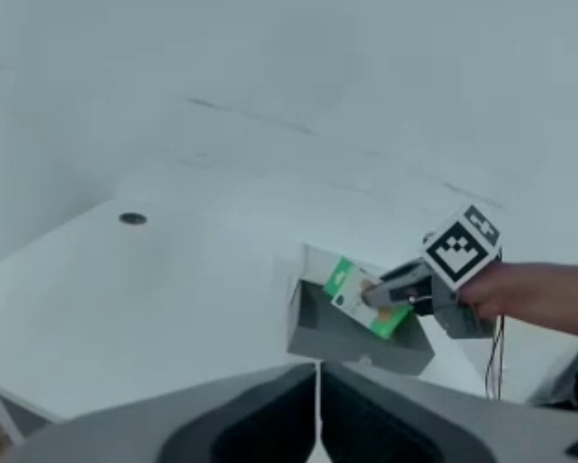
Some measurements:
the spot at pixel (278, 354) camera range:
393 millimetres.
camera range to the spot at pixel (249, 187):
726 millimetres.
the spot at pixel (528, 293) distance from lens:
260 millimetres.
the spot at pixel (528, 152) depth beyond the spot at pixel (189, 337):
292 millimetres.
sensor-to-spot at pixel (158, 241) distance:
578 millimetres.
